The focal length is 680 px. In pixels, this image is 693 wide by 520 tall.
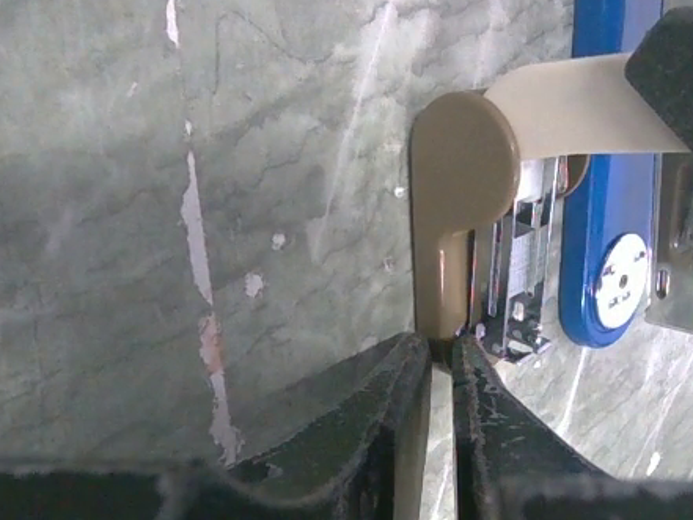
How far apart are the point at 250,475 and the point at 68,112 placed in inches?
2.19

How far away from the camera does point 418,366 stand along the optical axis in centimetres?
12.5

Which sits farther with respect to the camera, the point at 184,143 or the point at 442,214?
the point at 442,214

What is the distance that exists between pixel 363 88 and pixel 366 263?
34 millimetres

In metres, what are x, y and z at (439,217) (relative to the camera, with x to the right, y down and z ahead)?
(0.019, -0.009, 0.136)

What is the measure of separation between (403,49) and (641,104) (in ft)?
0.159

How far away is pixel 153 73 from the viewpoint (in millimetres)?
105

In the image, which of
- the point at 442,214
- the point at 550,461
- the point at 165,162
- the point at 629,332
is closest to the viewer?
the point at 550,461

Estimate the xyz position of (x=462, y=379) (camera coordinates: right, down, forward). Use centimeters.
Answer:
(1.9, 2.0, 11.1)

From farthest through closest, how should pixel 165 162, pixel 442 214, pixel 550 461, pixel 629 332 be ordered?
pixel 629 332, pixel 442 214, pixel 165 162, pixel 550 461

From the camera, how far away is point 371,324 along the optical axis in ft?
0.467

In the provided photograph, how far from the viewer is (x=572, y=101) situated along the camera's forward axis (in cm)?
11.3

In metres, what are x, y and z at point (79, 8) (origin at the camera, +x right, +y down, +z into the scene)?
(-0.035, -0.033, 0.097)

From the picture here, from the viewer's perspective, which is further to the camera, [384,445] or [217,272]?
[217,272]

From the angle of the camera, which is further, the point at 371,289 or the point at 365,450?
the point at 371,289

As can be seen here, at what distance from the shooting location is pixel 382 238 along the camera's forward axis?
139mm

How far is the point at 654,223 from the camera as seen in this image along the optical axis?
17.7 centimetres

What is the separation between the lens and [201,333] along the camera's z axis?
11.9 cm

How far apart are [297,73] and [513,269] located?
0.202ft

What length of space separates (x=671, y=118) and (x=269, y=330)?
3.04 inches

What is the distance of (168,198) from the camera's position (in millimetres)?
110

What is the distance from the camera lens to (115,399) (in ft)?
0.368

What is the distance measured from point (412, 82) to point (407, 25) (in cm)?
1.1
